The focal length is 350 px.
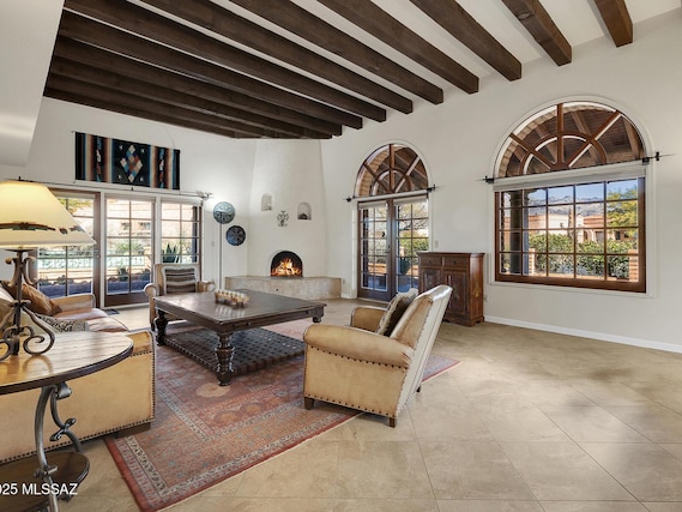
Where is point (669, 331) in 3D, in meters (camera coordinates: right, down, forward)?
(3.60, 0.83, 3.67)

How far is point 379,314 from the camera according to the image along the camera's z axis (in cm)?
305

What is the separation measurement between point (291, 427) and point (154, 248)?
228 inches

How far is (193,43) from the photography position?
4052 mm

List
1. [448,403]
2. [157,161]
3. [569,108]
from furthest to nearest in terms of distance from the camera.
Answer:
[157,161], [569,108], [448,403]

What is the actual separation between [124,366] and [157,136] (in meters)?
5.95

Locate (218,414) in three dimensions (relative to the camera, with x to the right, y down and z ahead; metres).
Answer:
(-0.83, 1.08, 2.43)

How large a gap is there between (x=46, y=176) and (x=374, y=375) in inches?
254

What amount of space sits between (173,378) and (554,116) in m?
5.47

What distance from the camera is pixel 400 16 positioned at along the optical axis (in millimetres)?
3774

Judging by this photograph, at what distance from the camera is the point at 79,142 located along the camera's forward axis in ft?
20.0

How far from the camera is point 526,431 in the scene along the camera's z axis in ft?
7.04

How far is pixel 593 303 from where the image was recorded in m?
4.17

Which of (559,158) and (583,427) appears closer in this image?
(583,427)

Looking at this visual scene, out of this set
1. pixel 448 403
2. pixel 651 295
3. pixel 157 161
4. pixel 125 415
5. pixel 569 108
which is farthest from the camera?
pixel 157 161

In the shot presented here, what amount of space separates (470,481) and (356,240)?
5624 mm

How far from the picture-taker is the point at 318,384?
2434 millimetres

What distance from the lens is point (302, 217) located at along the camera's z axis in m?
7.61

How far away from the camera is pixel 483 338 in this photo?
4.23 meters

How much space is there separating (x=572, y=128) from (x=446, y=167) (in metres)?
1.74

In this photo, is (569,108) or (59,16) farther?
(569,108)

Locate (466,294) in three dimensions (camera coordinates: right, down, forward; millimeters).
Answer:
(1767, 537, 4811)
